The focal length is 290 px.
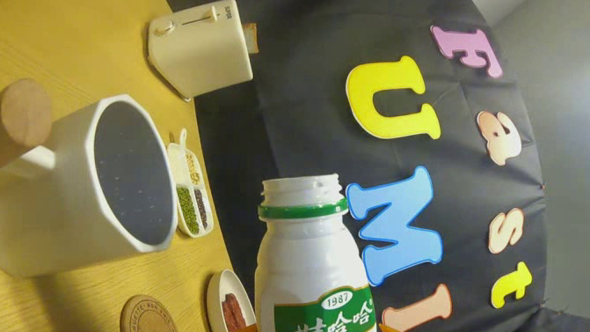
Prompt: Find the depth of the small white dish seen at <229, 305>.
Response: I'd estimate 40.9 centimeters.

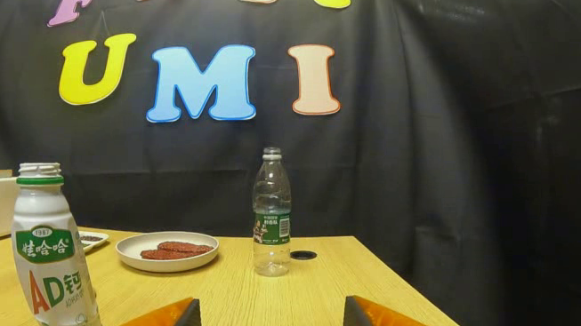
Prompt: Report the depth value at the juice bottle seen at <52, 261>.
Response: About 13.5 centimeters from the camera.

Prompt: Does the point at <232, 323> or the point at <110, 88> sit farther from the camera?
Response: The point at <110, 88>, by depth.

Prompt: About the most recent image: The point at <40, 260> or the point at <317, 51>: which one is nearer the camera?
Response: The point at <40, 260> is closest.

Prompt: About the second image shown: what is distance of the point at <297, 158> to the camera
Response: Its depth is about 95.0 centimeters.

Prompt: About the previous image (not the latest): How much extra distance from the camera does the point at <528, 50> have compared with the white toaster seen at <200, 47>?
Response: Something like 80.9 centimeters.

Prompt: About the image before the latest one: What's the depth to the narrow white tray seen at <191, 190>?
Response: Around 52.0 centimeters.

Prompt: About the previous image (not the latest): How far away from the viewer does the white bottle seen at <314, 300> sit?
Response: Approximately 9.4 centimeters.

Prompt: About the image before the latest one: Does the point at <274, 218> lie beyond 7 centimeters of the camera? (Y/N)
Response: Y.

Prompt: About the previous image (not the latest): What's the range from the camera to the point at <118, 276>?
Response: 21.6 centimeters or so.

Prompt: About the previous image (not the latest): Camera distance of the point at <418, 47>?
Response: Around 97.7 centimeters.

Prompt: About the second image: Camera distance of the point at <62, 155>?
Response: About 82.4 centimeters from the camera.

